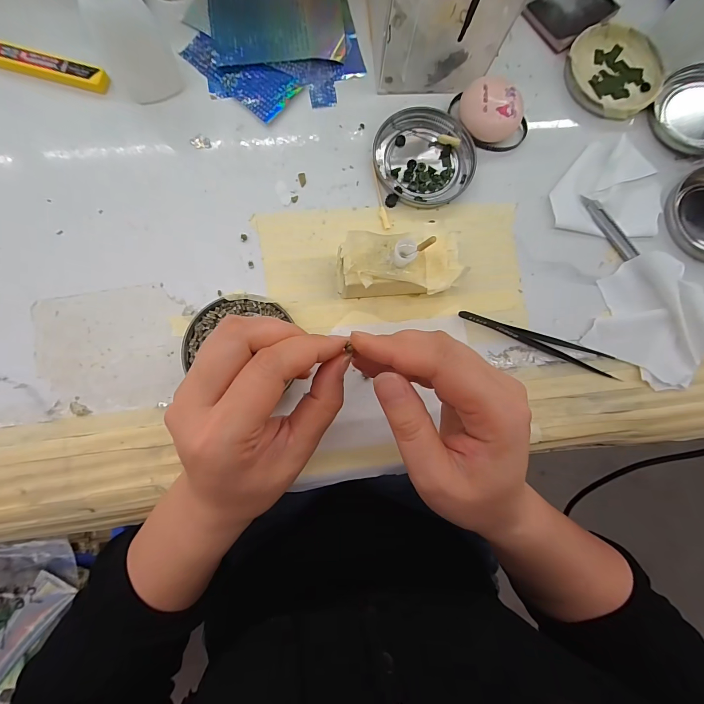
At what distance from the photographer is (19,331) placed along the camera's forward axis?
0.235 m

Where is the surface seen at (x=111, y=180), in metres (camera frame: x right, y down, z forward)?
(-0.182, -0.129, 0.253)

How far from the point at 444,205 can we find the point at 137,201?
23.4 centimetres

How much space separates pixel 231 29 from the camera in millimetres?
267

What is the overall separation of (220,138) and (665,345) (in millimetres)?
372

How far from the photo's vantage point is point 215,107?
0.862ft

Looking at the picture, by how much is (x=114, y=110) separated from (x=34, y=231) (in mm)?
110

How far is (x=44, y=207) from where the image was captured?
0.245 meters

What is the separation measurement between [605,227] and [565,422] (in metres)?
0.158

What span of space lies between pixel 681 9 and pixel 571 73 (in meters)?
0.091

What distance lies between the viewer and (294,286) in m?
0.250

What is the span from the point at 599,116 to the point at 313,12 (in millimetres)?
250

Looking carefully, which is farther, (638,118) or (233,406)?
(638,118)

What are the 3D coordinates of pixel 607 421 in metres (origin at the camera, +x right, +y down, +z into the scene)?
(0.192, 0.052, 0.251)

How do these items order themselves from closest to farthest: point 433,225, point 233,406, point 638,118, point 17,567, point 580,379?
point 233,406 < point 433,225 < point 580,379 < point 638,118 < point 17,567

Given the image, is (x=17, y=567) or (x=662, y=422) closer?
(x=662, y=422)

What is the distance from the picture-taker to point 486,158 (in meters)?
0.273

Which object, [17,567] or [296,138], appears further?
[17,567]

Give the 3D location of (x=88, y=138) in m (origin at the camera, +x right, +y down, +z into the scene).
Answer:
(-0.202, -0.163, 0.256)

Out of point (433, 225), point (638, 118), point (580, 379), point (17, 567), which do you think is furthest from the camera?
point (17, 567)

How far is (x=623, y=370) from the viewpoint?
0.824 feet

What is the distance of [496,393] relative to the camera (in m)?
0.152

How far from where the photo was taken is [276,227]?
0.835 feet
